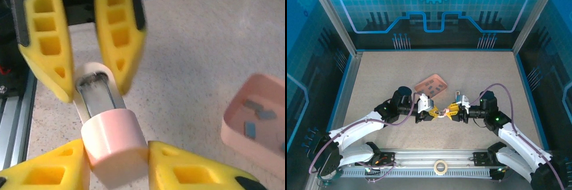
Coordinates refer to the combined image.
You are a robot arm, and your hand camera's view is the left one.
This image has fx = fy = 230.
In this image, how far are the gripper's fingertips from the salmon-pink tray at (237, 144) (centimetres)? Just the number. 25.8
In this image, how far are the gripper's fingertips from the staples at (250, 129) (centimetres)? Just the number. 30.0
